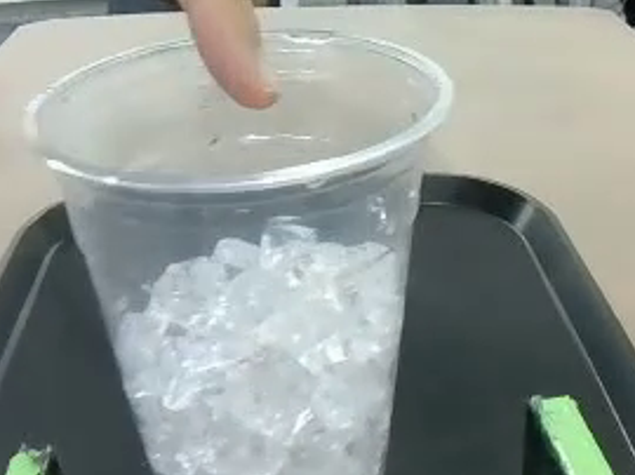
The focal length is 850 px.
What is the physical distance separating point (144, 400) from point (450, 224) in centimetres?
26.5

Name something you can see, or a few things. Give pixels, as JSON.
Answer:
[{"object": "clear plastic iced cup", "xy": [252, 313]}]

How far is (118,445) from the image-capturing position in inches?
11.68

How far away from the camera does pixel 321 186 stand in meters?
0.152

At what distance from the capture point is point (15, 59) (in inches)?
27.33

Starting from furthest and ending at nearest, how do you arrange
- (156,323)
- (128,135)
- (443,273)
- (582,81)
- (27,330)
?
(582,81)
(443,273)
(27,330)
(128,135)
(156,323)

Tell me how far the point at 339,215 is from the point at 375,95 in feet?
0.175

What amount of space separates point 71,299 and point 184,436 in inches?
8.02

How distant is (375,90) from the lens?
20.4 cm

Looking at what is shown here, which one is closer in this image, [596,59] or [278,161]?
[278,161]

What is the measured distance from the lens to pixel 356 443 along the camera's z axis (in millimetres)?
201

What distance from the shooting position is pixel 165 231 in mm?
157

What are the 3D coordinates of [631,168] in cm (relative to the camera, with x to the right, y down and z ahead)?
(19.2, -4.2, 49.3)

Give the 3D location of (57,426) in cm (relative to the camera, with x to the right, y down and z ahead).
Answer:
(-9.7, 7.2, 30.3)

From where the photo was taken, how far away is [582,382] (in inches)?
12.85

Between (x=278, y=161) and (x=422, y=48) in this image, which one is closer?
(x=278, y=161)

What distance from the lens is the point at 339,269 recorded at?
0.555ft

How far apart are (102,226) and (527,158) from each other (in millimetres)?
384
